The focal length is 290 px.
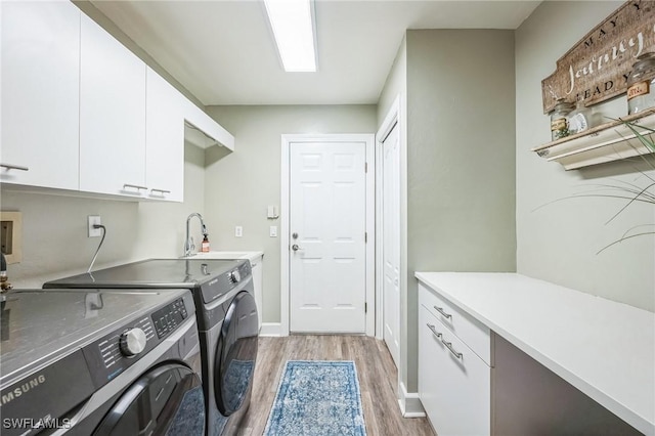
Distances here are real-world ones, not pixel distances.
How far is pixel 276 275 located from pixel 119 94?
214cm

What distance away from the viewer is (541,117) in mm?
1605

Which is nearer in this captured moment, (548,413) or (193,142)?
(548,413)

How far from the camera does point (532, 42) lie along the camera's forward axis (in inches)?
66.2

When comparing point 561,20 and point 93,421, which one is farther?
point 561,20

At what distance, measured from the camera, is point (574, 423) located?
105 cm

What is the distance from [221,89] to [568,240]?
2819 mm

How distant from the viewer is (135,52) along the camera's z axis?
6.45 ft

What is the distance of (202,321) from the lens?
1.20m

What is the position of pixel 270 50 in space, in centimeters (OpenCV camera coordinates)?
(-40, -118, 207)

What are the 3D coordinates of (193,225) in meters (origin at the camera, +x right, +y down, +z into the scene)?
(-1.29, 0.07, 2.82)

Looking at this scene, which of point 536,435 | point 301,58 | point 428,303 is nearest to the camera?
point 536,435

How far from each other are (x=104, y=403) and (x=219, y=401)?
71 cm

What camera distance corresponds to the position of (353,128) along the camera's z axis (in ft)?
10.0

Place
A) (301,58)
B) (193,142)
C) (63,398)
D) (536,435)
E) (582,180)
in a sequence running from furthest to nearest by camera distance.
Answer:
(193,142)
(301,58)
(582,180)
(536,435)
(63,398)

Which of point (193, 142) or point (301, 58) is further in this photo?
point (193, 142)

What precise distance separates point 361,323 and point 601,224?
224 centimetres

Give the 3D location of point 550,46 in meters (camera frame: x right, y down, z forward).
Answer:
(1.18, -0.91, 1.55)

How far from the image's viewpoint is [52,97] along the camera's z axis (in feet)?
3.28

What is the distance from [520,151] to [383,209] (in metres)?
1.30

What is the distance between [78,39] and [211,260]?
126 centimetres

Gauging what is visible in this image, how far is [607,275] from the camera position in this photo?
1.23 m

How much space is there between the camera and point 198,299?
1.21 metres
